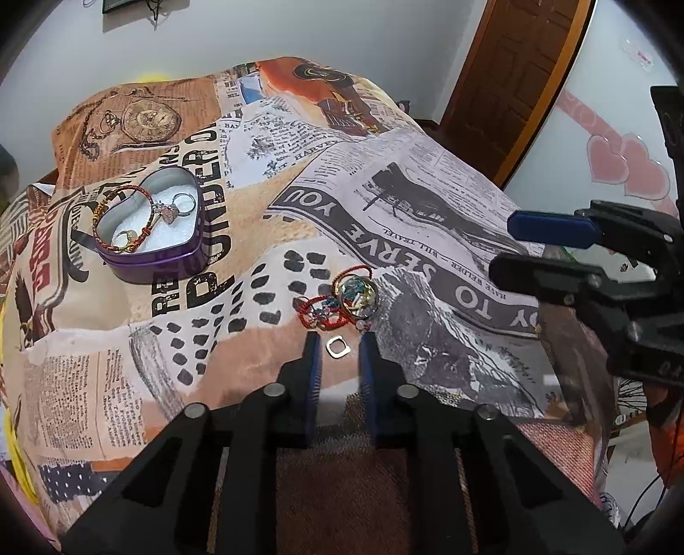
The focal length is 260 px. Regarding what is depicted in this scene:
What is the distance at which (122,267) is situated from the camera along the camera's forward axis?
5.62 inches

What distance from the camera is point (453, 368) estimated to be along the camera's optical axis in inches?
4.51

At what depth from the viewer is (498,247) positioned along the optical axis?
0.193 metres

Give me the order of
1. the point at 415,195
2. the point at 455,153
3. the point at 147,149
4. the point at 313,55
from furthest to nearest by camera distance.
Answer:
the point at 455,153, the point at 313,55, the point at 147,149, the point at 415,195

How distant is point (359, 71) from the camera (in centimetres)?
126.3

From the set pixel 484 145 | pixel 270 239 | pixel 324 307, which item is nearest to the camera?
pixel 324 307

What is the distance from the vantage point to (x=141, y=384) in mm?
111

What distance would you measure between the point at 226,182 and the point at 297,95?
39.1 cm

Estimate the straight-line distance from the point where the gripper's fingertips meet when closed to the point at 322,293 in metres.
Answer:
0.028

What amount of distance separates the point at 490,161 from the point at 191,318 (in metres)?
2.029

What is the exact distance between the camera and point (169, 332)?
13.9 cm

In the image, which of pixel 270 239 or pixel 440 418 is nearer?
pixel 440 418

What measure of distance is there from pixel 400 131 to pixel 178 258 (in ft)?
1.168

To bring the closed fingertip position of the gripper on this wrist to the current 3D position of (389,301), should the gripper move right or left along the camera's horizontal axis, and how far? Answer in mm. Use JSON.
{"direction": "right", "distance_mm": 26}

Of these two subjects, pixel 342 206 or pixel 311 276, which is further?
pixel 342 206

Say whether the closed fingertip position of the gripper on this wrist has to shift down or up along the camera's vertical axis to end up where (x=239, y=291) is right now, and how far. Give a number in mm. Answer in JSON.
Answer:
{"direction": "up", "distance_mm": 26}

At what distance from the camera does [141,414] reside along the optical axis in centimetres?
10.0

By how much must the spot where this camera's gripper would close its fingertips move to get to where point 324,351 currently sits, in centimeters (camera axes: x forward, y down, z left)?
(-1.3, 0.0, 0.8)

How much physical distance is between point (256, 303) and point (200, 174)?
0.577 feet

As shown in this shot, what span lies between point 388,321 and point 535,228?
0.099m

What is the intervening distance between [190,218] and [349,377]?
153 millimetres

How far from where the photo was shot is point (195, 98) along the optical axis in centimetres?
42.8

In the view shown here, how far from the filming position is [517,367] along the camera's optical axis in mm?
107

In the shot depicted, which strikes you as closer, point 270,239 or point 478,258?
point 270,239

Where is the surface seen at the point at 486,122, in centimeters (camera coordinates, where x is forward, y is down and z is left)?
(146.0, -110.8, -104.3)

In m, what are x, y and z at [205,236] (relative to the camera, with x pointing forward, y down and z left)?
(0.179, -0.029, 0.104)

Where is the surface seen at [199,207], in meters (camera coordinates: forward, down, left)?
(0.165, -0.049, 0.103)
